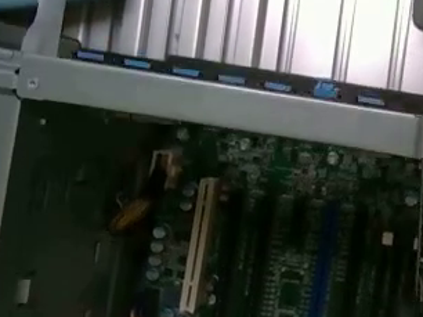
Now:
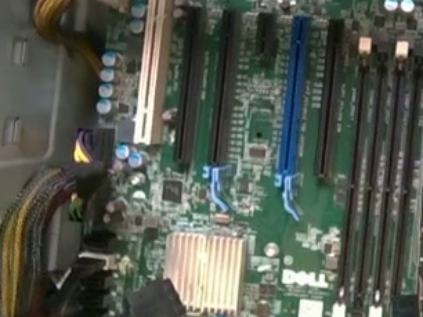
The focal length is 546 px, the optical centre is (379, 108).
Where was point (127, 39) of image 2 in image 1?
[175, 211]
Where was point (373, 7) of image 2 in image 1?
[394, 197]
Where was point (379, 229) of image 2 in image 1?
out of view
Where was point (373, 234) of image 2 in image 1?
out of view
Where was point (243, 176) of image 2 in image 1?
out of view
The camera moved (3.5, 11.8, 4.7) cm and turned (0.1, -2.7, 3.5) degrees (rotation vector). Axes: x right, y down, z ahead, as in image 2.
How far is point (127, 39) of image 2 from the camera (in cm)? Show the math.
Match in image 1: (175, 211)
Lens distortion: small
Corrected for the turn = (175, 211) rotated by (-0.1, 2.7, -3.5) degrees = (210, 222)
Parallax in y = 222 - 39 = 183 px
Pixels from centre = 222 - 108 = 114 px
Depth = (focal length * move down - pixels from centre * move ahead) / parallax = (546 * 11.8 - 114 * 4.7) / 183 = (6442.8 - 535.8) / 183 = 5907 / 183 = 32.3 cm
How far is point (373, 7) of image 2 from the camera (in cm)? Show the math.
Match in image 1: (394, 197)
Lens distortion: small
Corrected for the turn = (394, 197) rotated by (-0.1, 2.7, -3.5) degrees = (425, 196)
Parallax in y = 196 - 7 = 189 px
Pixels from centre = 196 - 108 = 88 px
Depth = (focal length * move down - pixels from centre * move ahead) / parallax = (546 * 11.8 - 88 * 4.7) / 189 = (6442.8 - 413.6) / 189 = 6029.2 / 189 = 31.9 cm
